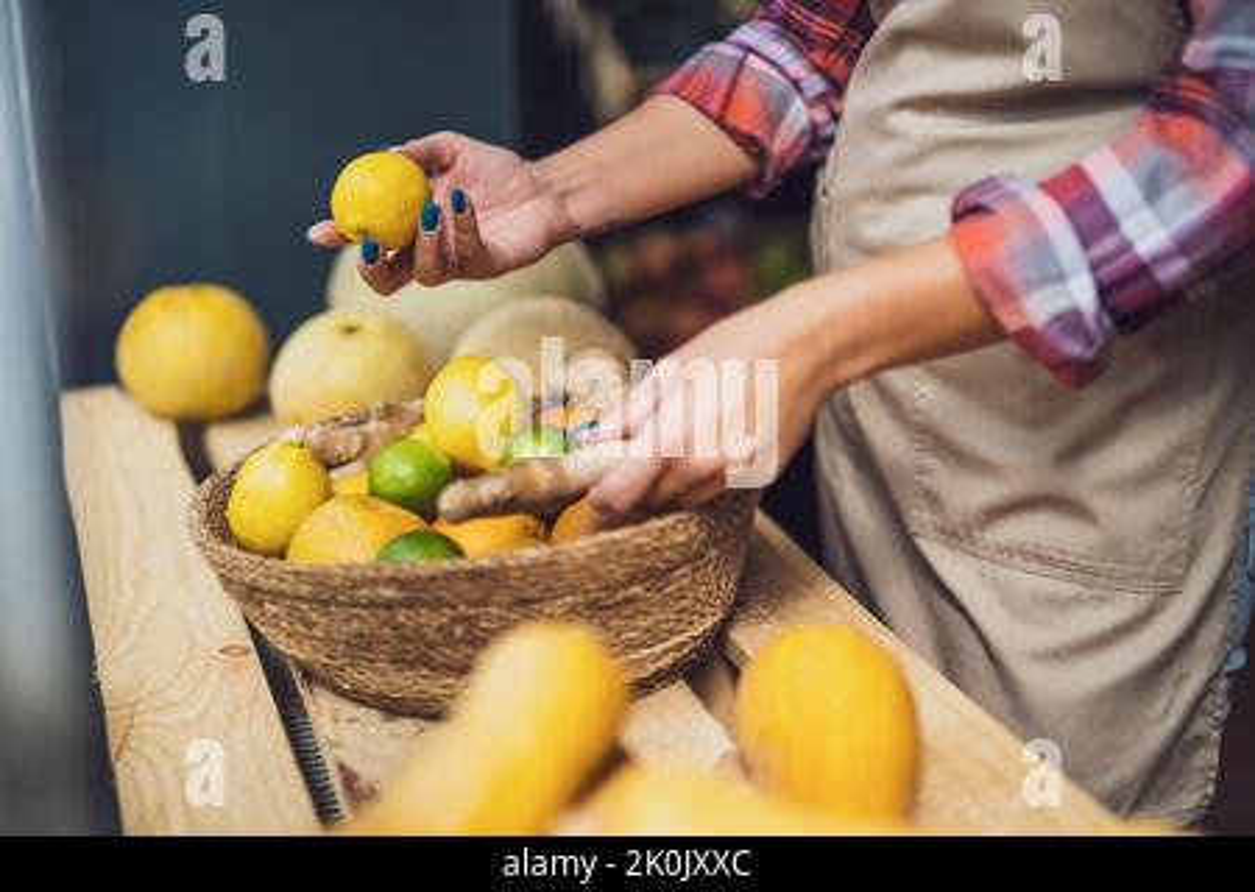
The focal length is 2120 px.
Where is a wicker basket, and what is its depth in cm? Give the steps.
Pixel: (486, 600)
Endpoints: (246, 611), (732, 589)
Span in pixels = √((732 - 246)² + (611 - 589)²) = 486 px
Real span ≈ 30.0 cm
Distance = focal length · real span / span in pixels = 2120 · 30.0 / 486 = 130.9 cm
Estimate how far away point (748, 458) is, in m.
1.30
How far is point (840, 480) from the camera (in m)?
1.77
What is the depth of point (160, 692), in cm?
141.5
